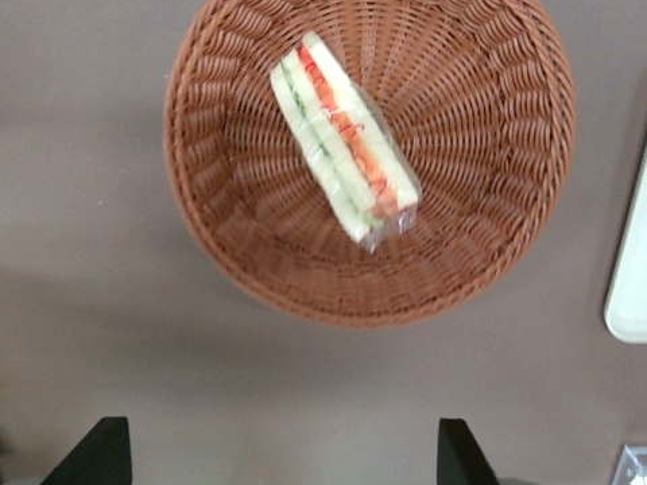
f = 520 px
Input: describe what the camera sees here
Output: A plastic-wrapped sandwich lies in a round woven basket on a grey surface, with dark gripper fingers at the bottom and parts of a white object and a clear one at the right edge.
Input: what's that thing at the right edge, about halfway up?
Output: a white, round-cornered object, partly cut off
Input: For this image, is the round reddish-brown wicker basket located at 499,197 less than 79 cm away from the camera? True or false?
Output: true
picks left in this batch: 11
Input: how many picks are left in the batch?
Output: 11 picks
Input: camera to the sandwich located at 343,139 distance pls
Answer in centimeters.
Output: 33.4
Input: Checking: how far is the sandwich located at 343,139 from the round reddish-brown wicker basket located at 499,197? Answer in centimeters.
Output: 15.9
